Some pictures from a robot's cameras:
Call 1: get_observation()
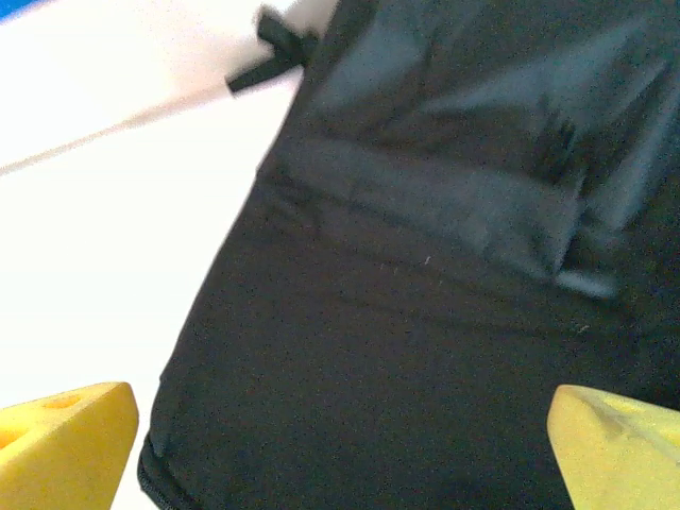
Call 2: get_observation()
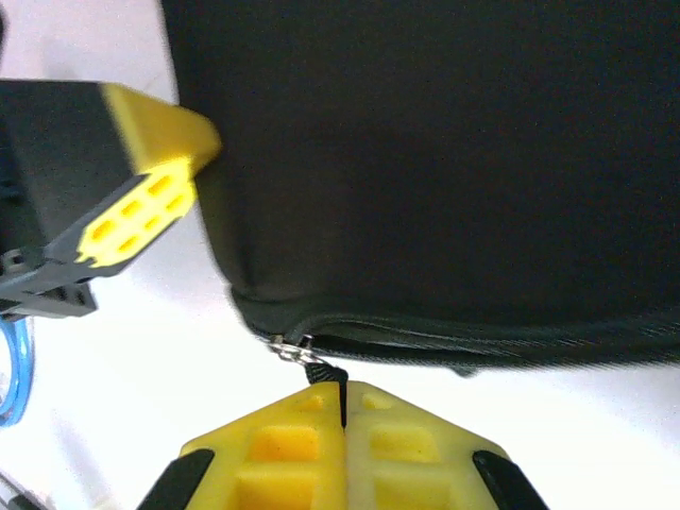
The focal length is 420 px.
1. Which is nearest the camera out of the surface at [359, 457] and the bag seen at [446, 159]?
surface at [359, 457]
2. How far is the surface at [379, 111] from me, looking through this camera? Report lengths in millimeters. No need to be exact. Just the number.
185
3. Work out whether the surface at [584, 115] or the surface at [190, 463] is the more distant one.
surface at [584, 115]
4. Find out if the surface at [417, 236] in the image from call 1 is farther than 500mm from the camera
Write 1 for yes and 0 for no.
0
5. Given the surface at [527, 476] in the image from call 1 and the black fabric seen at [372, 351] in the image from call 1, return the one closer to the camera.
surface at [527, 476] in the image from call 1
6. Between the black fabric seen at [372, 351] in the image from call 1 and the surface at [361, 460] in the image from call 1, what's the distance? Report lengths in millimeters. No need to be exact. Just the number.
56
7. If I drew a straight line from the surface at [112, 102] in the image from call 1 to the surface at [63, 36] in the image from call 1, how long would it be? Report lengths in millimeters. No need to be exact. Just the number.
81
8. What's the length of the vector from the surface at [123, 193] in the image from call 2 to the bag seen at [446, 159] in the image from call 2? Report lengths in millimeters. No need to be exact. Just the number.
123
